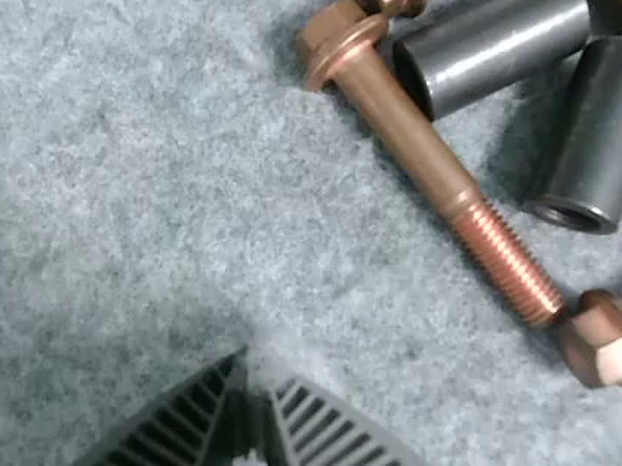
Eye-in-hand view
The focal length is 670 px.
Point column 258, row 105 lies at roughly 143mm from the camera.
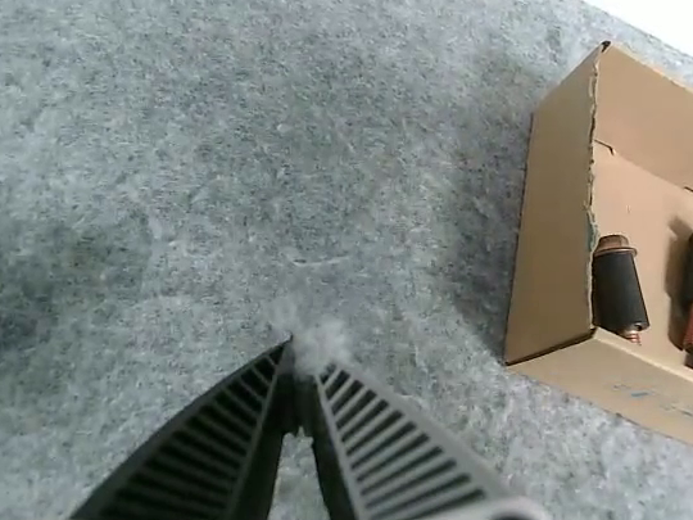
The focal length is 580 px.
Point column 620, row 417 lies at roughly 253mm from the camera.
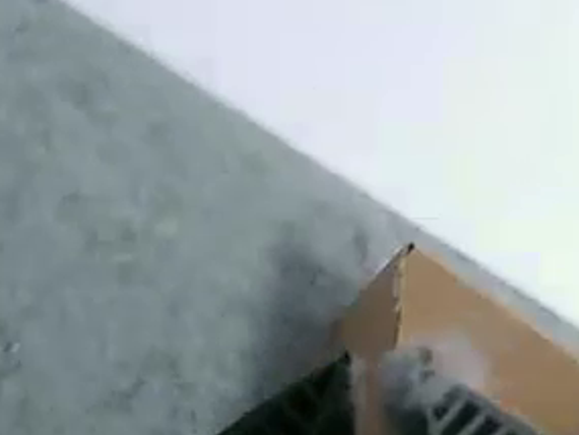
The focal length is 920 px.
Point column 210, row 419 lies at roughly 324mm from the camera.
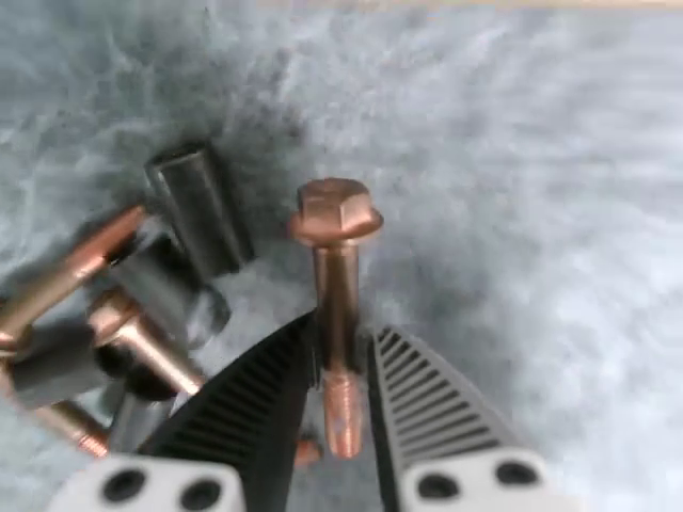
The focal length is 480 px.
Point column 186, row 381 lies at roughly 156mm from the camera.
